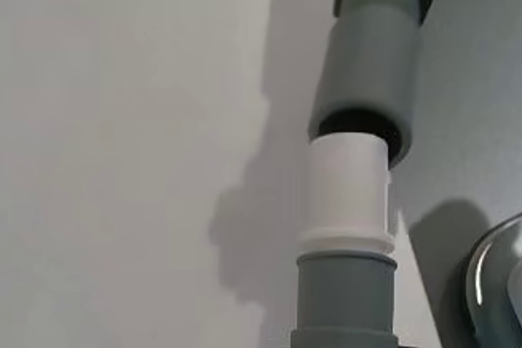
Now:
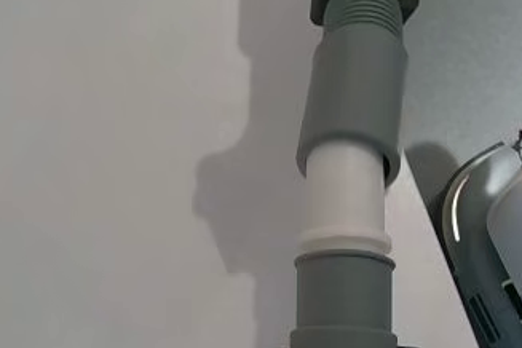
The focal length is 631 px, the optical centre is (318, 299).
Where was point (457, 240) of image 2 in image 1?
[479, 302]
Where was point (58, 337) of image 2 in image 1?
[57, 347]
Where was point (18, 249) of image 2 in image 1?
[30, 261]
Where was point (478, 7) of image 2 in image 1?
[515, 79]
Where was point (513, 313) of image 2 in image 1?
out of view
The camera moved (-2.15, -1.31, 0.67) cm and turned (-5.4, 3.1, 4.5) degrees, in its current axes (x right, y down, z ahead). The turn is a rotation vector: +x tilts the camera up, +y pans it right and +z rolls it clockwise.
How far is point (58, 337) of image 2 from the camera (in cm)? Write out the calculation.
Match in image 1: (57, 347)
Lens distortion: small
Corrected for the turn = (57, 347) rotated by (5.4, -3.1, -4.5) degrees = (20, 310)
Disparity in x = 20 − 58 = -38 px
Pixels from centre = 20 − 318 = -298 px
Depth = (focal length × move right − pixels from centre × move ahead) ÷ disparity = (631 × (-2.15) − (-298) × 0.67) ÷ (-38) = (-1356.65 − (-199.66)) ÷ (-38) = -1156.99 ÷ (-38) = 30.4 cm
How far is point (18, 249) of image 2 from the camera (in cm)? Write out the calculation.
Match in image 1: (30, 261)
Lens distortion: small
Corrected for the turn = (30, 261) rotated by (5.4, -3.1, -4.5) degrees = (-20, 224)
Disparity in x = -20 − 18 = -38 px
Pixels from centre = -20 − 318 = -338 px
Depth = (focal length × move right − pixels from centre × move ahead) ÷ disparity = (631 × (-2.15) − (-338) × 0.67) ÷ (-38) = (-1356.65 − (-226.46)) ÷ (-38) = -1130.19 ÷ (-38) = 29.7 cm
